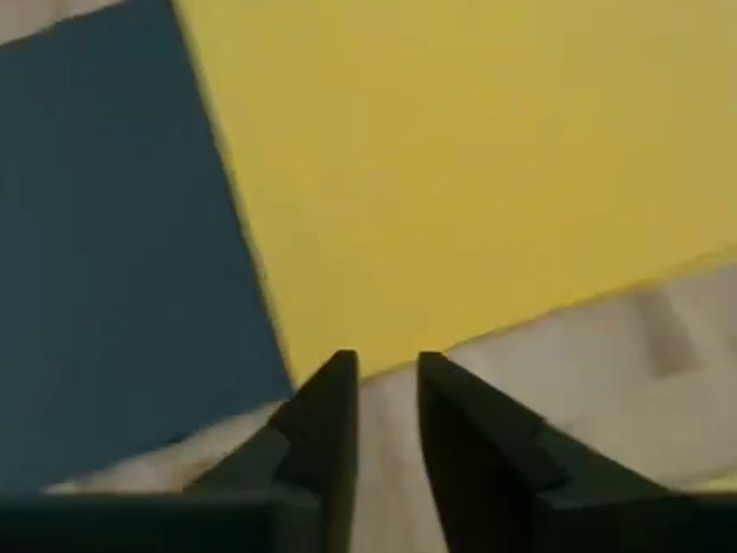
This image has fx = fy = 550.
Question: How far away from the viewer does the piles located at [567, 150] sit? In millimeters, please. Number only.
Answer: 252

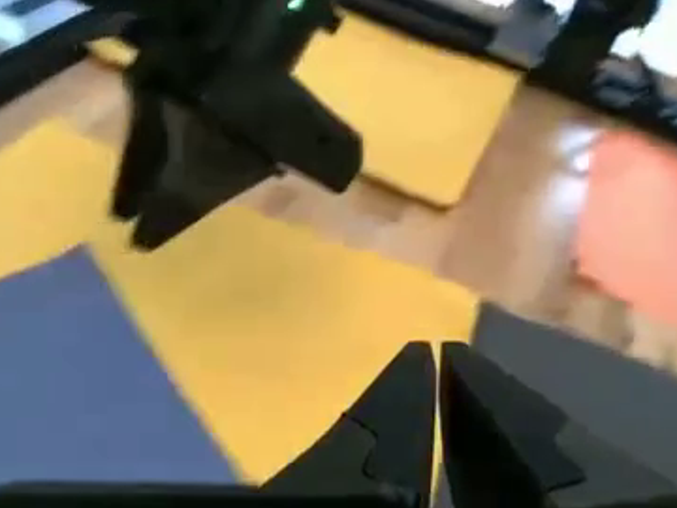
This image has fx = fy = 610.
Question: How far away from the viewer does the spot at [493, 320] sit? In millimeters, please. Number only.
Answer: 365

